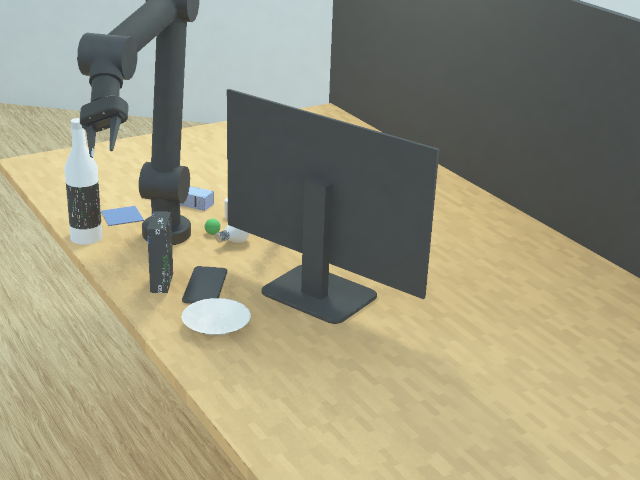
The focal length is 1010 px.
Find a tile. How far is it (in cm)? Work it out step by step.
Location: (122, 215)
Edge pixels: (105, 218), (139, 213)
Apparent size = √((139 − 105)² + (218 − 213)²) = 34 px
Actual size ≈ 8.5 cm
Depth = focal length × actual size / apparent size = 1010 × 8.5 / 34 = 252.5 cm
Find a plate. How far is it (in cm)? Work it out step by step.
Location: (216, 316)
Edge pixels: (182, 317), (250, 317)
Apparent size = 250 − 182 = 68 px
Actual size ≈ 14.2 cm
Depth = focal length × actual size / apparent size = 1010 × 14.2 / 68 = 210.9 cm
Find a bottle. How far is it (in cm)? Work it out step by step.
Location: (82, 190)
Edge pixels: (76, 118), (87, 243)
Apparent size = √((87 − 76)² + (243 − 118)²) = 125 px
Actual size ≈ 30.8 cm
Depth = focal length × actual size / apparent size = 1010 × 30.8 / 125 = 248.9 cm
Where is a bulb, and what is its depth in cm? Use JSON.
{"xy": [231, 235], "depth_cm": 241.4}
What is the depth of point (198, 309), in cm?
214.0
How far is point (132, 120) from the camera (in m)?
5.39
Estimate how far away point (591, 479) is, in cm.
171.3
